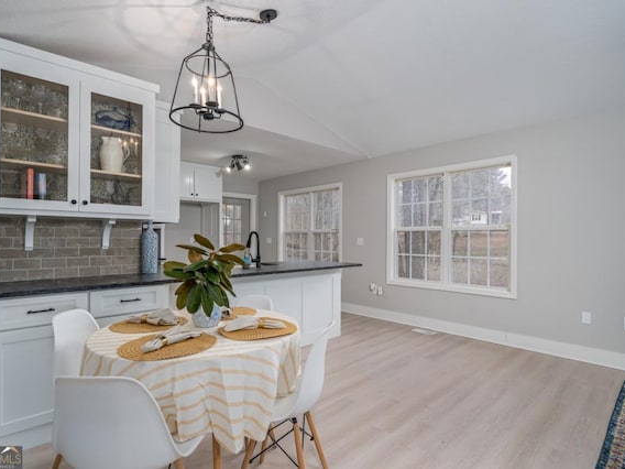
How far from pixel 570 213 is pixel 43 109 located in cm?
467

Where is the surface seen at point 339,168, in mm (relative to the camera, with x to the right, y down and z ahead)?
(447, -1090, 5721)

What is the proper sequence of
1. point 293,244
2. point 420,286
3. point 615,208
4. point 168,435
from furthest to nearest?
point 293,244 → point 420,286 → point 615,208 → point 168,435

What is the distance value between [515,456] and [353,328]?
268cm

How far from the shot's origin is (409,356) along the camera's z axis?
3532 mm

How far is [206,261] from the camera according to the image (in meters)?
1.65

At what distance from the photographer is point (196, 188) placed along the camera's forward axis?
5499 mm

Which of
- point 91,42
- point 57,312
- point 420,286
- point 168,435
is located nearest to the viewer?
point 168,435

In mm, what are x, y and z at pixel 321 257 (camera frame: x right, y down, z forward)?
(165, 405, 6145)

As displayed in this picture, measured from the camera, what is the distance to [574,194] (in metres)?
3.52

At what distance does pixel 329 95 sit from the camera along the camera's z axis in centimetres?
388

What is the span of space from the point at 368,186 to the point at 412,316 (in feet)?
6.62

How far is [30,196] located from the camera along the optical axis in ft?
7.26

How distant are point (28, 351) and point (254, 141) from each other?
313 cm

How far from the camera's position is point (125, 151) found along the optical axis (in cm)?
265

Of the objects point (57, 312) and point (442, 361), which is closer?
point (57, 312)

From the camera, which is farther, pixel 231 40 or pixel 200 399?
pixel 231 40

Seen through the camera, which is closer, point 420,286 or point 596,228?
point 596,228

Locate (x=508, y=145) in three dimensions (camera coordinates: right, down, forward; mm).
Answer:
(2231, -1007, 3943)

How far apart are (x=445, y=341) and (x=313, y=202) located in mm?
3296

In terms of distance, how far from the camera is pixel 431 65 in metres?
3.23

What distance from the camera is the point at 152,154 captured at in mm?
2737

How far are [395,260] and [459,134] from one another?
1891 mm
